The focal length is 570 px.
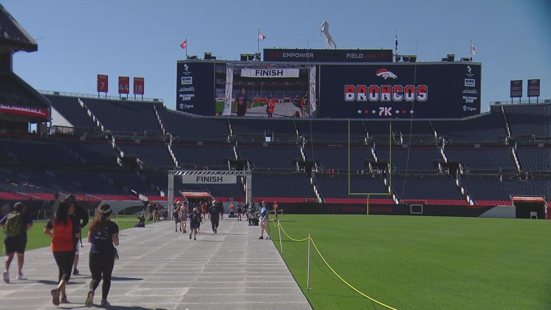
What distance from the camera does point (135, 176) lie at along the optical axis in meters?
65.1

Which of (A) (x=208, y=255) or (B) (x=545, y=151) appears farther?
(B) (x=545, y=151)

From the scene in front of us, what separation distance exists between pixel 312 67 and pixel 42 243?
2121 inches

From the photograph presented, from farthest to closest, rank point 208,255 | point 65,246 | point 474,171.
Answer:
point 474,171
point 208,255
point 65,246

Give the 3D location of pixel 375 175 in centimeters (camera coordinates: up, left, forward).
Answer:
(-251, -1199, 6888)

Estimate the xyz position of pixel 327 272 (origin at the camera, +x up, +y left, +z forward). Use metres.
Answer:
(-2.98, -1.33, 14.55)

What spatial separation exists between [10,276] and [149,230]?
18.4 metres

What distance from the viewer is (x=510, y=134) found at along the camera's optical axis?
73062 mm

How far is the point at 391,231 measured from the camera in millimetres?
31219

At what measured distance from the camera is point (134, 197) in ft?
195

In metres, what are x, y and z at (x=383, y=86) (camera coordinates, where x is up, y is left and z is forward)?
(8.76, -13.76, 73.06)

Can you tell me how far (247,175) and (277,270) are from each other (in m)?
33.6

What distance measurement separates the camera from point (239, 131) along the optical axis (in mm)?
76750

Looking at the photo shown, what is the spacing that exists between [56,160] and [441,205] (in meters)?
41.3

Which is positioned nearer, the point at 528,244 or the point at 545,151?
the point at 528,244

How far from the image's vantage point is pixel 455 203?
63594 millimetres

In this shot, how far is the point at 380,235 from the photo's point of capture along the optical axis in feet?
93.0

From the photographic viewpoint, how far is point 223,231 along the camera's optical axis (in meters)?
32.0

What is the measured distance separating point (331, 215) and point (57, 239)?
149ft

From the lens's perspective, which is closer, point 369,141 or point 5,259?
point 5,259

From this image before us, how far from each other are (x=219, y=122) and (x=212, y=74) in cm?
766

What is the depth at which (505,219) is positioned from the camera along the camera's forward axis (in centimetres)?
5338

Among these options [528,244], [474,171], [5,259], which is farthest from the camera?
[474,171]
